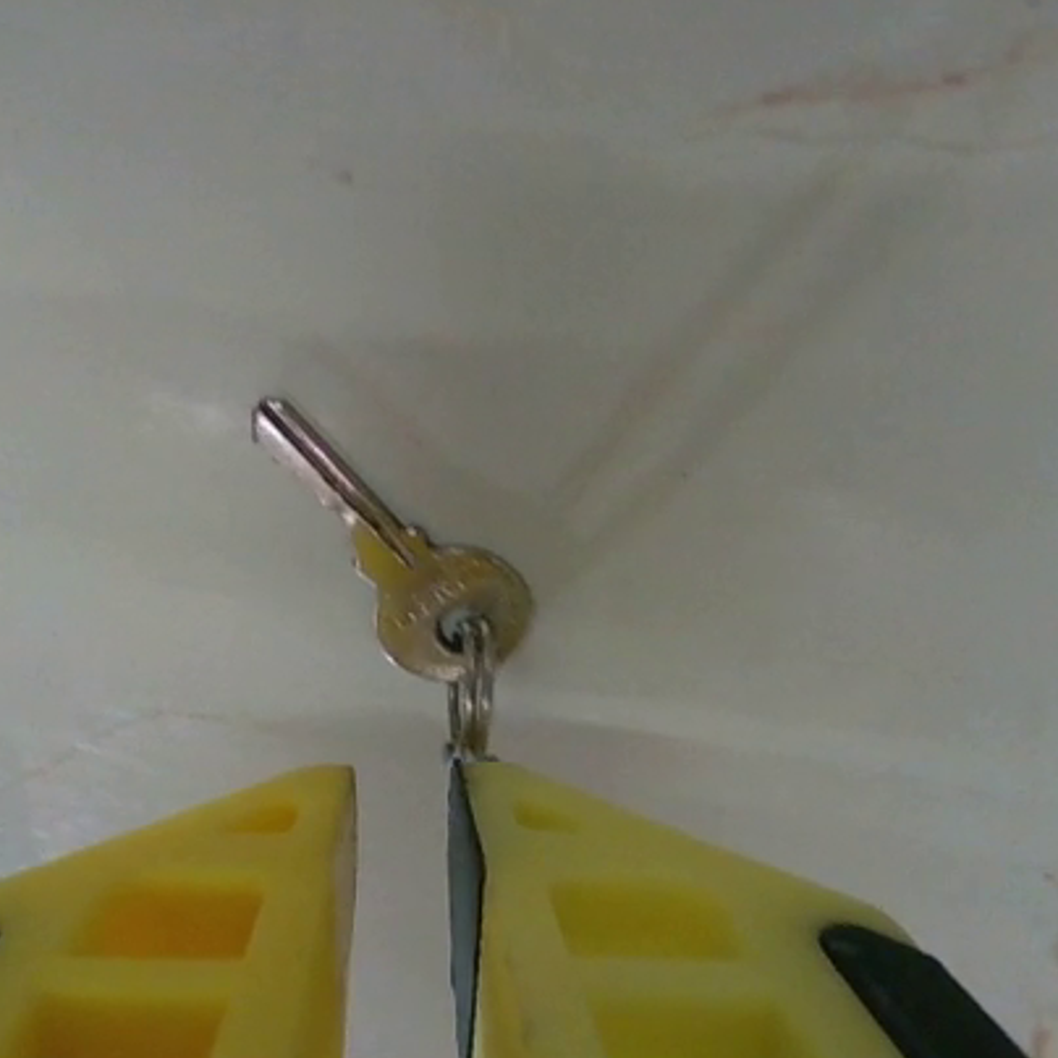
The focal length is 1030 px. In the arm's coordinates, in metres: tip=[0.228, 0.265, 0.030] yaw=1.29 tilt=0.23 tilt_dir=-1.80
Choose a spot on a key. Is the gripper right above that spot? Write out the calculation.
Key: at (430, 590)
Going straight down, the gripper lands at: (441, 702)
Gap right in the picture ≈ -0.001 m
Gap up in the picture ≈ 0.014 m
Picture right, in the arm's axes = (cos(yaw), sin(yaw)) = (cos(1.29), sin(1.29)) = (0.277, 0.961)
Picture up, in the arm's axes = (-sin(yaw), cos(yaw)) = (-0.961, 0.277)
Move = gap right × picture right + gap up × picture up = -0.001 × (0.277, 0.961) + 0.014 × (-0.961, 0.277) = (-0.014, 0.003) m
Goal = tip + move = (0.228, 0.265) + (-0.014, 0.003) = (0.214, 0.268) m
Length of the move = √((-0.014)² + 0.003²) = 0.014 m
Lined up (within 0.02 m)? 0.014 < 0.02, so yes
